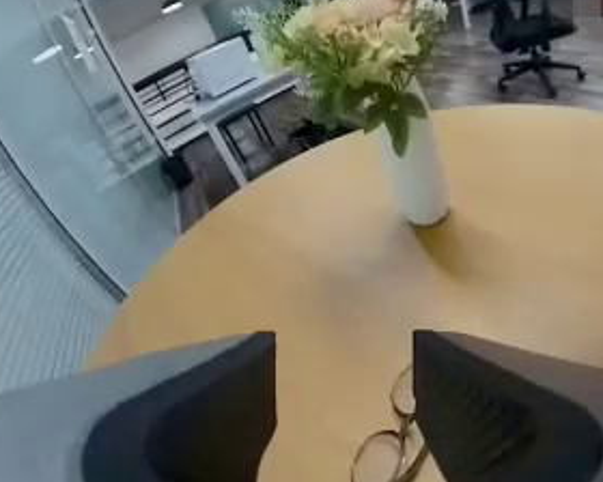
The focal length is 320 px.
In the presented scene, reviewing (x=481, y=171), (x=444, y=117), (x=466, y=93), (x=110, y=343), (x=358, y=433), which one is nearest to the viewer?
(x=358, y=433)

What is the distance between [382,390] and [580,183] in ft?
1.174

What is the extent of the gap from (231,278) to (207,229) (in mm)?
188

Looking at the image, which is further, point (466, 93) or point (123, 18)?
point (123, 18)

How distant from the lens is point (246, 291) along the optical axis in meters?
0.474

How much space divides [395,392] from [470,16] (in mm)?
5798

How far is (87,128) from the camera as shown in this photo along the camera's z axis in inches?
59.49

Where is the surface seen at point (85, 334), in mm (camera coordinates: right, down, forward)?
(-551, 254, 778)

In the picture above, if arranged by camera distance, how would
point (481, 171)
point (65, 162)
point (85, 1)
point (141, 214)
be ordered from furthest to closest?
point (85, 1) → point (141, 214) → point (65, 162) → point (481, 171)

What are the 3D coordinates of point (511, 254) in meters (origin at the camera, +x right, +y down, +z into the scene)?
(0.233, 0.023, 0.323)

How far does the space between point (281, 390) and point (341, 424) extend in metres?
0.078

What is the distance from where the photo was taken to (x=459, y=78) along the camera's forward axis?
2439mm

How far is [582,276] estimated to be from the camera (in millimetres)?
262

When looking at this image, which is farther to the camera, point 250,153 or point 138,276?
point 250,153

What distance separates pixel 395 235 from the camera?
42.9cm

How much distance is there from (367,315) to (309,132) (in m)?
2.345

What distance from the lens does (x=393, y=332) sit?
0.332m

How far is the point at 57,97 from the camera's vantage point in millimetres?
1247

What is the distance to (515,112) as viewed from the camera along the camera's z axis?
1.634 ft

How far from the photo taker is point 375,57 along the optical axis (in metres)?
0.246

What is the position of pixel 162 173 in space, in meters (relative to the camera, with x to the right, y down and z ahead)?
(-1.345, -0.614, 3.000)

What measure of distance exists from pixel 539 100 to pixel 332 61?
2258mm

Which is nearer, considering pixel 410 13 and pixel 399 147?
pixel 410 13
